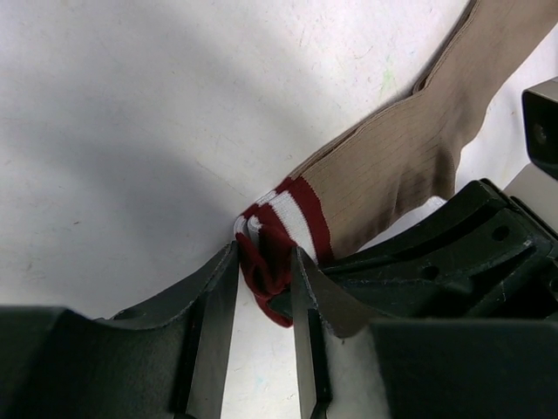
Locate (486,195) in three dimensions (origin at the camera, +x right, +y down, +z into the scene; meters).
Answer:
(0.099, -0.007, 0.159)

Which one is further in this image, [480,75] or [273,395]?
[273,395]

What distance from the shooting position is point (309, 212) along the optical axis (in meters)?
0.176

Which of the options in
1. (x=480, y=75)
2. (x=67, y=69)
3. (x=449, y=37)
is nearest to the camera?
(x=67, y=69)

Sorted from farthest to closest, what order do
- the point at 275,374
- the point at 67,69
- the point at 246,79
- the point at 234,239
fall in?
the point at 275,374 → the point at 234,239 → the point at 246,79 → the point at 67,69

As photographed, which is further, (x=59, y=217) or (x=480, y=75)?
(x=480, y=75)

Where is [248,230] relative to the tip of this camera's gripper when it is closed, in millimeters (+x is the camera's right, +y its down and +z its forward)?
(-8, -9, 11)

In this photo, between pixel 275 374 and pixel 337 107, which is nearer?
pixel 337 107

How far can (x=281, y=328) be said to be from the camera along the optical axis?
22.1 cm

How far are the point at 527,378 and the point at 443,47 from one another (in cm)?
20.1

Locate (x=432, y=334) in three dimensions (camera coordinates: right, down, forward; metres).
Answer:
(0.015, 0.012, 0.033)

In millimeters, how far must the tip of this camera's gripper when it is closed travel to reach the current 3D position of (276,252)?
14

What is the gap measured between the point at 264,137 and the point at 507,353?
12.6 centimetres

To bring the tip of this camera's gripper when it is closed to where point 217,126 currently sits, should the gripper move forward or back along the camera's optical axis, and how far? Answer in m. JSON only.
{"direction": "back", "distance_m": 0.018}

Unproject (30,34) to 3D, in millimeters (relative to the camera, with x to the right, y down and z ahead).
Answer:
(-65, -46, 89)

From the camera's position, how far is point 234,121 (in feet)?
0.440

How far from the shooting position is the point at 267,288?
0.552 ft

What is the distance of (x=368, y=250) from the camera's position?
179 millimetres

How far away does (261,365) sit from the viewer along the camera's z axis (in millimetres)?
227

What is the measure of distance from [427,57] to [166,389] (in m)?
0.196

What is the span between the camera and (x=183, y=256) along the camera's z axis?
0.490 feet

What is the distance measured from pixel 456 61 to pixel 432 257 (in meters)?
0.118

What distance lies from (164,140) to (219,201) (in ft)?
0.120

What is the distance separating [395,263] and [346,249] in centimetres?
4.2

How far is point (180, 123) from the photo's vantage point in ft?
0.401

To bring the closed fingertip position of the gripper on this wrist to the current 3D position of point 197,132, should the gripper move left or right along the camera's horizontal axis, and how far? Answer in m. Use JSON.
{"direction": "left", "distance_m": 0.024}

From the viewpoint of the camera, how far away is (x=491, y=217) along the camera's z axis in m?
0.150
